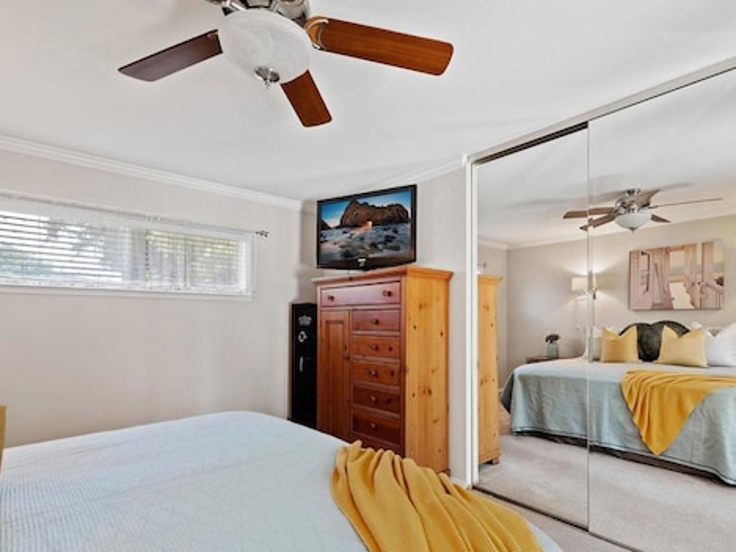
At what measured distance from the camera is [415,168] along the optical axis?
11.1 feet

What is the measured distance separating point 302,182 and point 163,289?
139cm

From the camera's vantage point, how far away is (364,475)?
1414mm

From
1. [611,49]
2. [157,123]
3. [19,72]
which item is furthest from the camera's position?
[157,123]

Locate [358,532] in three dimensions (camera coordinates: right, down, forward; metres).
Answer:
(-0.02, 0.65, 1.08)

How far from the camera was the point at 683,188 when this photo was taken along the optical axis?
86.2 inches

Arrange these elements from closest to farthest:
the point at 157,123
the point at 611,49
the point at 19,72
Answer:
the point at 611,49 → the point at 19,72 → the point at 157,123

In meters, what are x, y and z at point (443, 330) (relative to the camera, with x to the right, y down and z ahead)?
(0.57, 0.40, 3.17)

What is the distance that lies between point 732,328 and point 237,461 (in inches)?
91.6

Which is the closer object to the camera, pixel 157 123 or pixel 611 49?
pixel 611 49

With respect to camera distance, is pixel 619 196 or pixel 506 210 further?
pixel 506 210

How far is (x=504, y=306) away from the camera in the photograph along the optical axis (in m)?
3.12

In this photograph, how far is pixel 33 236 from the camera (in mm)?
3041

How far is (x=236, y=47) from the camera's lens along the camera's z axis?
5.08ft

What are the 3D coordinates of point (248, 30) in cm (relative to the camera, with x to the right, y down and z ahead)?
(-38, -80, 147)

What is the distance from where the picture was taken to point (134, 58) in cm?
207

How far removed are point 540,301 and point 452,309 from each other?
0.62 meters

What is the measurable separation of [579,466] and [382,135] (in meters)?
2.46

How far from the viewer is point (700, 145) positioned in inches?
86.3

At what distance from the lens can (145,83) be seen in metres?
2.26

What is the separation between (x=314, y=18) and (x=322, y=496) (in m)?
1.51

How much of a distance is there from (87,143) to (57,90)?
28.7 inches

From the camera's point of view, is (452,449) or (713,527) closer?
(713,527)
